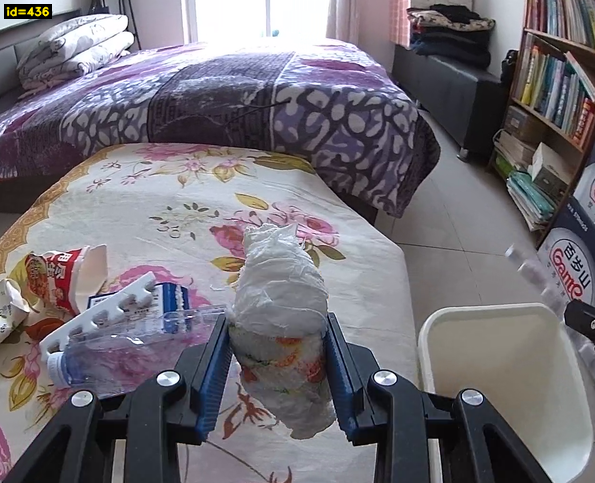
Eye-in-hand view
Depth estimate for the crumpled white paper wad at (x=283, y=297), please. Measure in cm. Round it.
Roughly 10 cm
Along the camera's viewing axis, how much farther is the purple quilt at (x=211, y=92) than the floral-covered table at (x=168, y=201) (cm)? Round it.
Roughly 14 cm
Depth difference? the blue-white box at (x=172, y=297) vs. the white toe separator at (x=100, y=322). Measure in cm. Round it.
Roughly 4 cm
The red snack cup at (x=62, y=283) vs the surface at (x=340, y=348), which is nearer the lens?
The surface at (x=340, y=348)
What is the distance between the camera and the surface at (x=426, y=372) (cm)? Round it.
Roughly 22 cm
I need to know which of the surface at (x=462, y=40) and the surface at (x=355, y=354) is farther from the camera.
The surface at (x=462, y=40)
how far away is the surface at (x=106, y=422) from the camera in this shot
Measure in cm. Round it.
Roughly 6 cm
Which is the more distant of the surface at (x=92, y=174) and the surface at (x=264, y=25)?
The surface at (x=264, y=25)
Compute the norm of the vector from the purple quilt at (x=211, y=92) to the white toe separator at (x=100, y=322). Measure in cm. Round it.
Roughly 47 cm
